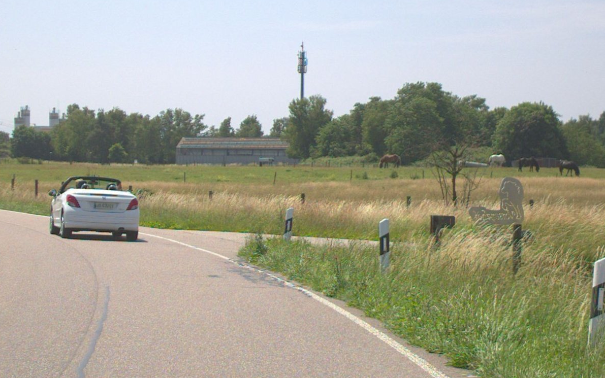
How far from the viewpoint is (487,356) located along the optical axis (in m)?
14.3

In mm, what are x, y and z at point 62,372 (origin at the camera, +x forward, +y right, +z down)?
(14497, -2004, 1519)

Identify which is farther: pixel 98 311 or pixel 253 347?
pixel 98 311

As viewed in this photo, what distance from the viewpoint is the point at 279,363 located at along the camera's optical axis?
15.4 metres

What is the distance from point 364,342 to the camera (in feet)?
58.4

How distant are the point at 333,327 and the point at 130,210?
713 inches

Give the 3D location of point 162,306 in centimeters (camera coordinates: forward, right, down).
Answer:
(2188, -176, 146)

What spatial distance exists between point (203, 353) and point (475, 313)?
12.0 ft

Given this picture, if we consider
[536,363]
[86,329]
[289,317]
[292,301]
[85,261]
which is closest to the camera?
[536,363]

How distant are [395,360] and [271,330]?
3.20 m

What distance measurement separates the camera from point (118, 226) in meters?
37.1

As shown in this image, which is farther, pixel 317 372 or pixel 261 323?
pixel 261 323

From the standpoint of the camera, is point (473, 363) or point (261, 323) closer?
point (473, 363)

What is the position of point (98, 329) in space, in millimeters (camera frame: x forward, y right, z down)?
(18477, -2166, 1486)

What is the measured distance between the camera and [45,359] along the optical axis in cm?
1558

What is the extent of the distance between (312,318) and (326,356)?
462 cm

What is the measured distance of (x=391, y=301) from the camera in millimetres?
20236

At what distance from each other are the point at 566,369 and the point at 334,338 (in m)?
5.31

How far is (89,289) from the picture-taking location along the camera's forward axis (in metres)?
25.2

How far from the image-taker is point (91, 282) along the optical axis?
1048 inches

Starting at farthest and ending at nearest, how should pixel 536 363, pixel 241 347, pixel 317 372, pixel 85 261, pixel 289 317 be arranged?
pixel 85 261 → pixel 289 317 → pixel 241 347 → pixel 317 372 → pixel 536 363

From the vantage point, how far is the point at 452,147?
47829mm

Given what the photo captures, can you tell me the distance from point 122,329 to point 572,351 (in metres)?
6.26
